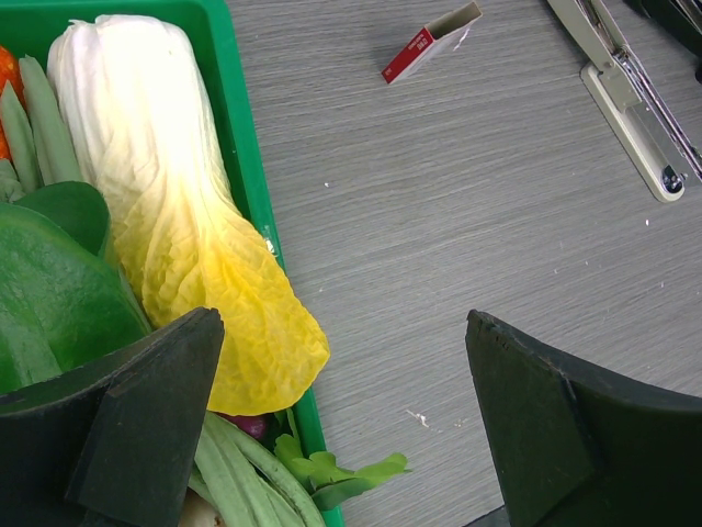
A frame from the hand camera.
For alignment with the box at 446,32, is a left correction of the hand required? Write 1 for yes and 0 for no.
0

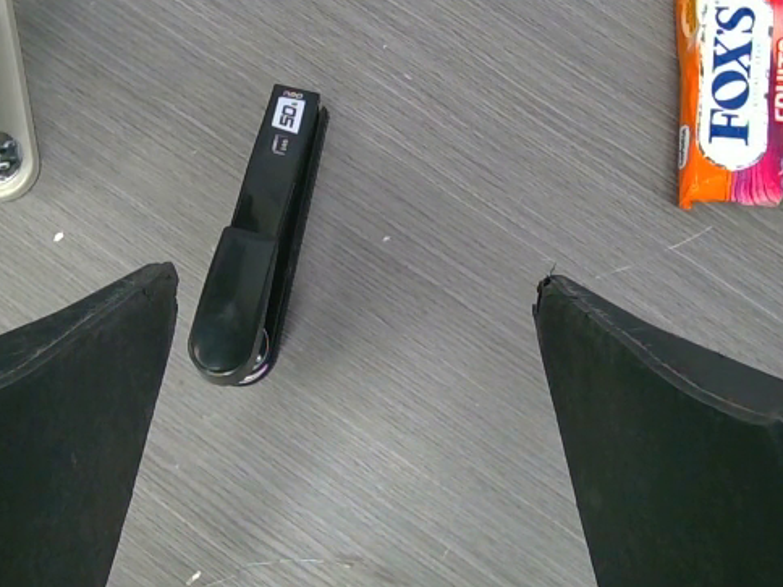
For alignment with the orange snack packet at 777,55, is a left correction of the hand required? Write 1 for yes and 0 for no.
0

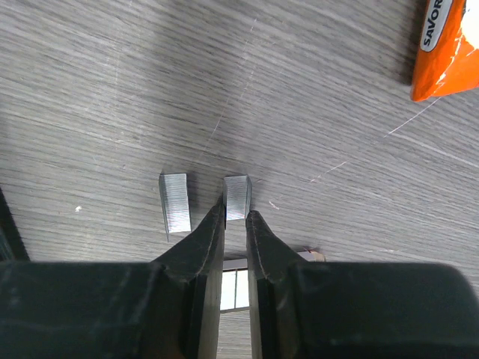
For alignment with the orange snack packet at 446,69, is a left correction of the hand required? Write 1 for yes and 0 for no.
0

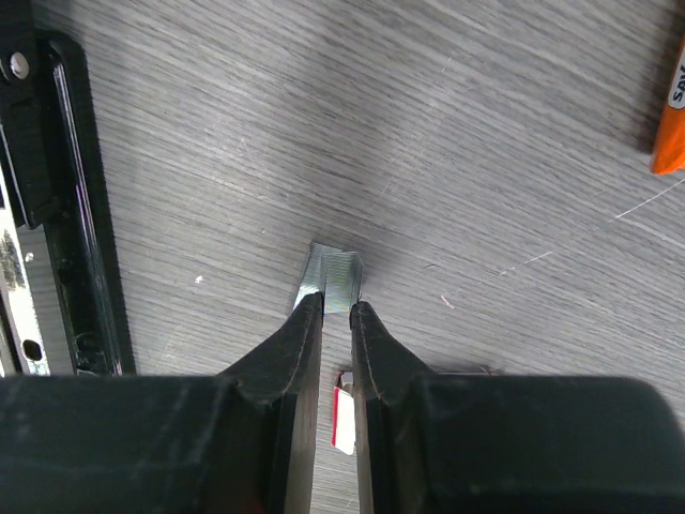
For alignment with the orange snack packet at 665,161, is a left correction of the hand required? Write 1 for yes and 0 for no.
0

